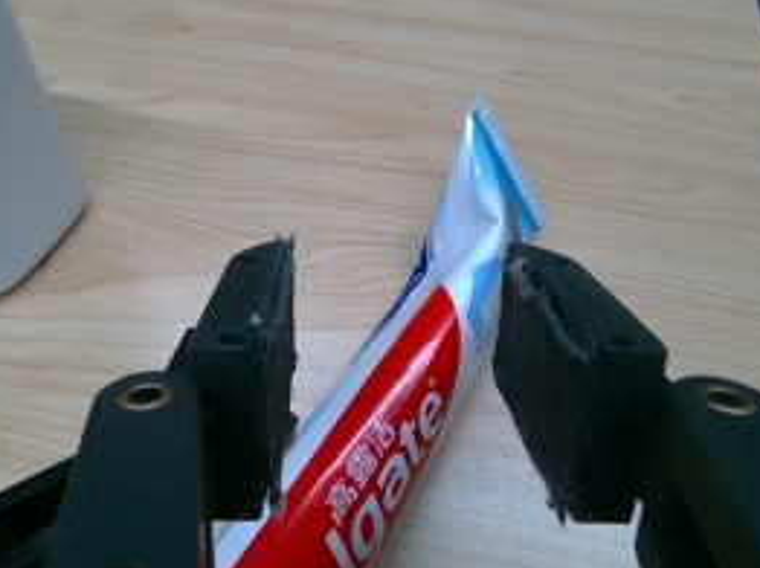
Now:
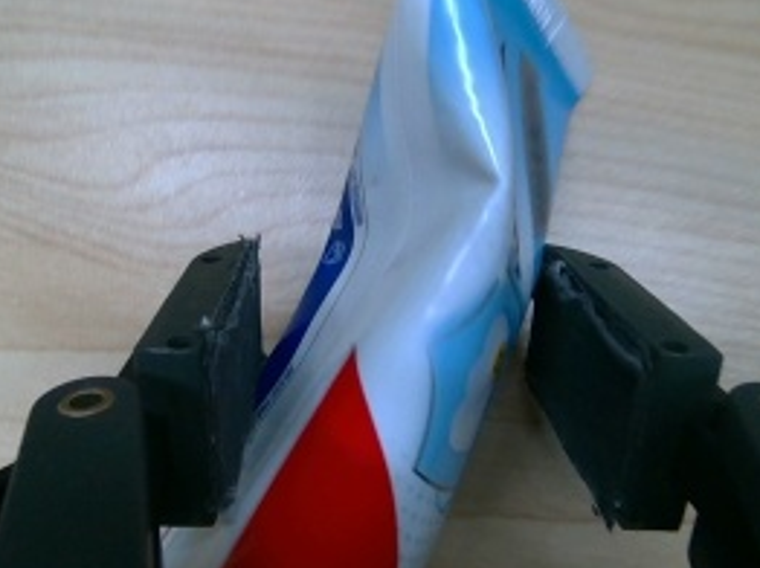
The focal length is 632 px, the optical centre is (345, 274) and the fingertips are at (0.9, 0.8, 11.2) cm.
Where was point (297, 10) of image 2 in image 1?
[390, 186]
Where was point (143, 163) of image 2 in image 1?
[309, 249]
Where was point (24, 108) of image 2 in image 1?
[247, 222]
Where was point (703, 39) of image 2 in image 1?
[604, 205]
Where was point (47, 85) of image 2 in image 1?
[259, 213]
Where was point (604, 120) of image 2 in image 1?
[553, 238]
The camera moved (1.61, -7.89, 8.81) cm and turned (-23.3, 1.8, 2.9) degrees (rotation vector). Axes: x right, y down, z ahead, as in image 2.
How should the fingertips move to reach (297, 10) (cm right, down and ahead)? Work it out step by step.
In image 1: (390, 186)
Lens distortion: small
Corrected for the turn = (390, 186) rotated by (23.3, -1.8, -2.9) degrees = (363, -111)
Disparity in y = -111 - 10 = -121 px
Pixels from centre = -111 - 274 = -385 px
Depth = (focal length · move down - pixels from centre · move ahead) / disparity = (632 · (-7.89) - (-385) · 8.81) / (-121) = (-4986.48 - (-3391.85)) / (-121) = -1594.63 / (-121) = 13.2 cm
Right of the camera = (x - centre x) · depth / focal length = (297 - 345) · 13.2 / 632 = -1.0 cm
Down from the camera = (y - centre y) · depth / focal length = (10 - 274) · 13.2 / 632 = -5.5 cm
Offset = (right, down, depth) - fingertips = (-1.0, -5.5, 13.2) - (0.9, 0.8, 11.2) = (-1.9, -6.3, 2.0) cm
Between the fingers? no
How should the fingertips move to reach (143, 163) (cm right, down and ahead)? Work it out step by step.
In image 1: (309, 249)
Lens distortion: small
Corrected for the turn = (309, 249) rotated by (23.3, -1.8, -2.9) degrees = (275, -26)
Disparity in y = -26 - 163 = -189 px
Pixels from centre = -26 - 274 = -300 px
Depth = (focal length · move down - pixels from centre · move ahead) / disparity = (632 · (-7.89) - (-300) · 8.81) / (-189) = (-4986.48 - (-2643)) / (-189) = -2343.48 / (-189) = 12.4 cm
Right of the camera = (x - centre x) · depth / focal length = (143 - 345) · 12.4 / 632 = -4.0 cm
Down from the camera = (y - centre y) · depth / focal length = (163 - 274) · 12.4 / 632 = -2.2 cm
Offset = (right, down, depth) - fingertips = (-4.0, -2.2, 12.4) - (0.9, 0.8, 11.2) = (-4.9, -3.0, 1.2) cm
Between the fingers? no
